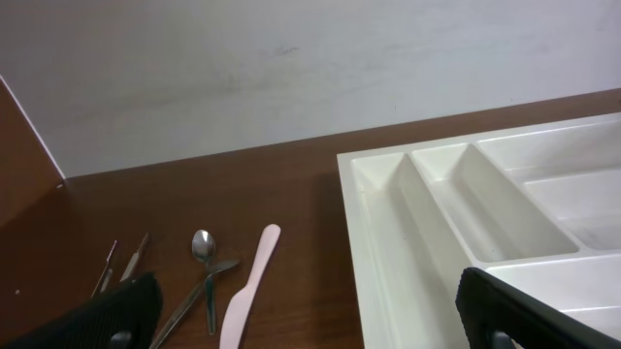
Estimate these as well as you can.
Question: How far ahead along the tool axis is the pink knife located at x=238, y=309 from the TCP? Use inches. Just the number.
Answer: 5.6

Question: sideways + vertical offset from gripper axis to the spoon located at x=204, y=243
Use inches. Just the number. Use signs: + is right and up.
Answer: (-5.0, -6.4)

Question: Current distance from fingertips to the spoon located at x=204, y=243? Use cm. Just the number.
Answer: 30.4

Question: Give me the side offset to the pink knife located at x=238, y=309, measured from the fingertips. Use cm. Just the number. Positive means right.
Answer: -7.0

